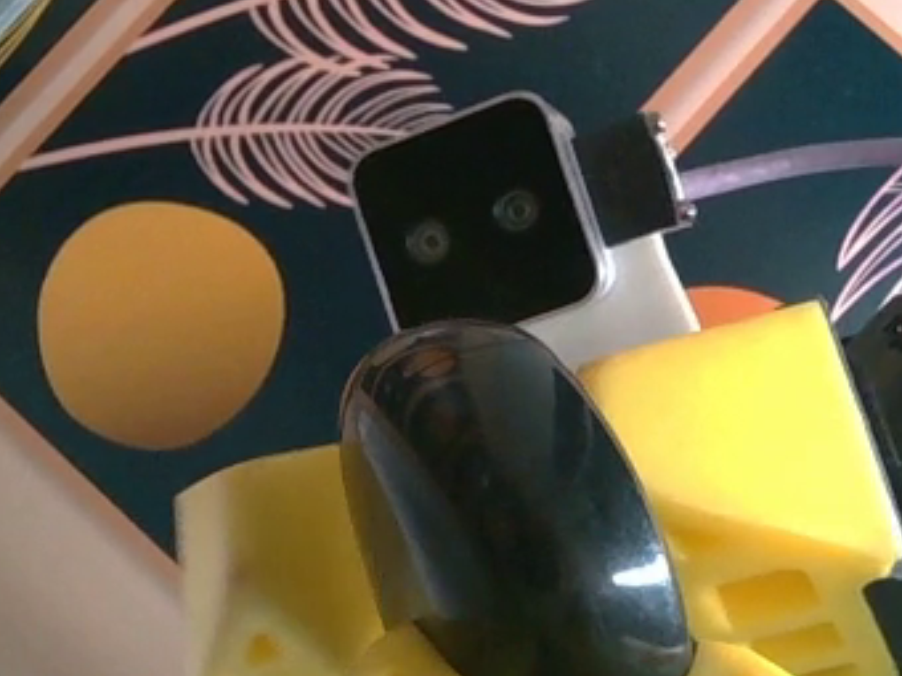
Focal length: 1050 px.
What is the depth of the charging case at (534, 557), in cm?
8.8
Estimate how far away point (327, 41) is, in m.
0.76
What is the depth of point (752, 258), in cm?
74.2
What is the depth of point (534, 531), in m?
0.08
